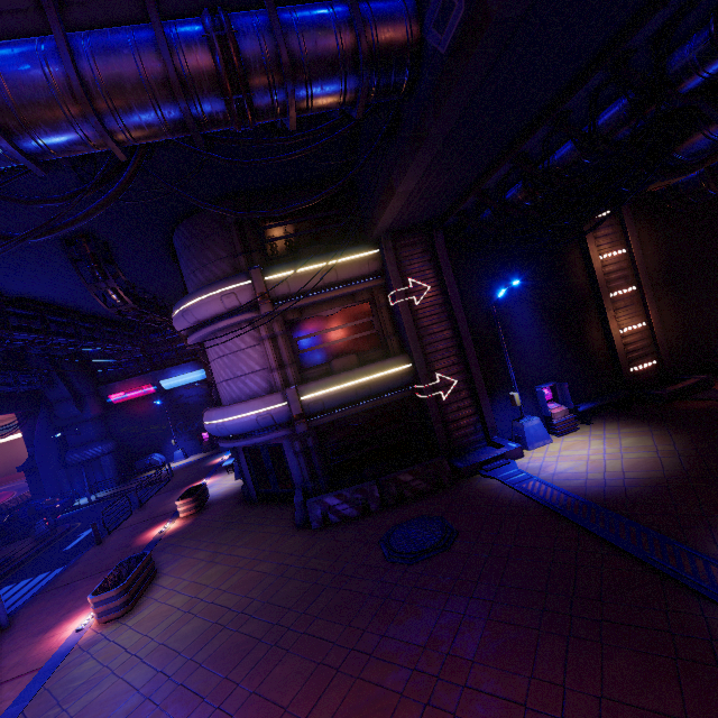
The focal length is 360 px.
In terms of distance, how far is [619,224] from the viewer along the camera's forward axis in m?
15.8

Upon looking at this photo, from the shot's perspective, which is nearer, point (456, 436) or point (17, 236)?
point (17, 236)

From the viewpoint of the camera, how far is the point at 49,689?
8.06 metres

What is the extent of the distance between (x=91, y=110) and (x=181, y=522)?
16311 mm

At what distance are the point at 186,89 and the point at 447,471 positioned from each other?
1236 centimetres

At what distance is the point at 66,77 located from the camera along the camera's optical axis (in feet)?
19.7

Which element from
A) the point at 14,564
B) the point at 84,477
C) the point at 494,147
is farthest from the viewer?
the point at 84,477

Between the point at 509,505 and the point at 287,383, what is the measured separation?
28.7 ft

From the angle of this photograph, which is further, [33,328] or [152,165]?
[33,328]

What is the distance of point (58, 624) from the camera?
10.8m

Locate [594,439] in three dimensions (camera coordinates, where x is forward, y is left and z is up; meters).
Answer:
(12.72, -8.33, -2.84)

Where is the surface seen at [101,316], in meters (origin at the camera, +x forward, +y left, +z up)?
(25.30, 18.14, 2.96)

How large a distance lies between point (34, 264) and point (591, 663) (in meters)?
21.5

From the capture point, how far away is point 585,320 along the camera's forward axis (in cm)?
1558

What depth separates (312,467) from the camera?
14.4 meters

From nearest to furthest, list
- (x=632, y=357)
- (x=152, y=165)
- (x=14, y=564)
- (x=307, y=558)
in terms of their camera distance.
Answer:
(x=307, y=558)
(x=152, y=165)
(x=632, y=357)
(x=14, y=564)

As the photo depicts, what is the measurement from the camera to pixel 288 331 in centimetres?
1459

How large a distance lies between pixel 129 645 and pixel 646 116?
16605mm

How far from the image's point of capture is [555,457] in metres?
12.2

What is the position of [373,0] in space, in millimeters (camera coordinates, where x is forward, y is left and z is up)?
(6918, -270, 6907)

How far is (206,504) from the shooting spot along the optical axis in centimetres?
1828

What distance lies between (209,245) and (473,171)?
10154mm

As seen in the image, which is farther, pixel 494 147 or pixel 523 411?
pixel 523 411
